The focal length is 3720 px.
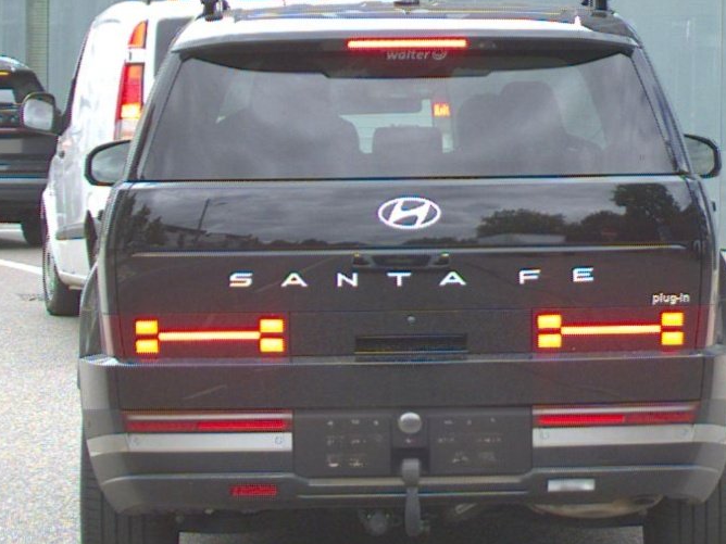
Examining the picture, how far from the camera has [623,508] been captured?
9826 mm

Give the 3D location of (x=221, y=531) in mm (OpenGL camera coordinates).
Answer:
(-398, -725, -10570)

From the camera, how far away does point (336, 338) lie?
976cm

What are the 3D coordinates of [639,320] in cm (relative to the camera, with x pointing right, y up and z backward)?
(73, -13, -982)

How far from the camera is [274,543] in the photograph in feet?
34.8

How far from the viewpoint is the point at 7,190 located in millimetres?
31858

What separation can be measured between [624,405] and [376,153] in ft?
6.99

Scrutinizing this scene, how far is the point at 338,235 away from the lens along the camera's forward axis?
32.2 feet

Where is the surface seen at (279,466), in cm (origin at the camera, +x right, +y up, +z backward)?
(-22, -51, -979)

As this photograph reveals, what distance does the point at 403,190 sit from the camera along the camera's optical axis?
9.80 meters

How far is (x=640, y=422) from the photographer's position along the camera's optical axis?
9.76 metres

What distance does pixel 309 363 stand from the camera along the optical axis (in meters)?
9.89

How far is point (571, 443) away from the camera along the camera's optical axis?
32.2 feet
